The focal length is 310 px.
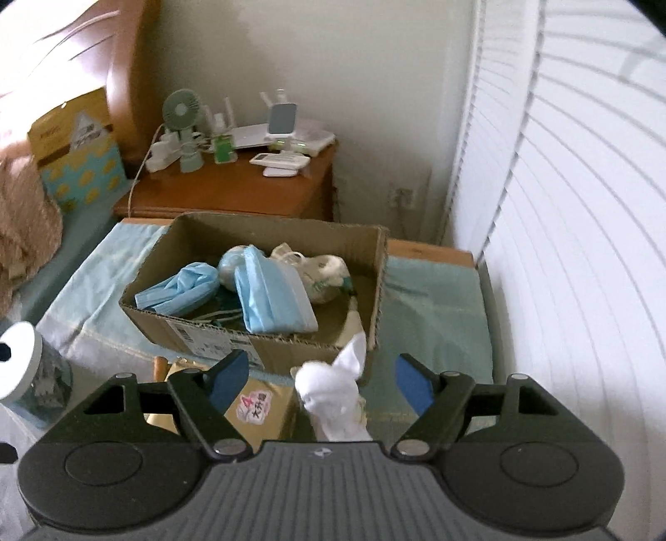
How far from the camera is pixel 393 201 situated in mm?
922

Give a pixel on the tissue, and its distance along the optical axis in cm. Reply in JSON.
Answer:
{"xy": [333, 395], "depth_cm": 18.4}

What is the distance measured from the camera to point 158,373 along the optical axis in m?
0.257

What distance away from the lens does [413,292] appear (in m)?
0.322

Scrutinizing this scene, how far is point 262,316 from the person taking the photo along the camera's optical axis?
0.228 m

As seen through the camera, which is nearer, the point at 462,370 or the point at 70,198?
the point at 462,370

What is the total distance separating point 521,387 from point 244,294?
22.0 centimetres

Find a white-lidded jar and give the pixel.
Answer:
(25, 366)

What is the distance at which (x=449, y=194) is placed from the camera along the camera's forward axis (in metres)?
0.794

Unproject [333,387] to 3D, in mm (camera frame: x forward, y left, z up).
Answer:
(185, -7, -63)

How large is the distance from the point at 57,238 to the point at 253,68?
68.9cm

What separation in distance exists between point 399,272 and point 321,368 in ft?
0.606

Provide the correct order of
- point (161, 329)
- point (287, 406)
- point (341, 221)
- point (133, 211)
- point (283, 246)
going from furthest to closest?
point (341, 221) > point (133, 211) > point (283, 246) > point (161, 329) > point (287, 406)

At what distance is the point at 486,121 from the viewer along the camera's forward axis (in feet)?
1.572

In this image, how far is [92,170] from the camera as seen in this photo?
63.4 centimetres

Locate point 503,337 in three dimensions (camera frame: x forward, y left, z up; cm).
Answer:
(28.2, -18.9, -5.4)

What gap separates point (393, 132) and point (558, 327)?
28.87 inches

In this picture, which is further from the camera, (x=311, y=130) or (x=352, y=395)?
(x=311, y=130)

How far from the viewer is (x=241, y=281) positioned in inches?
10.47
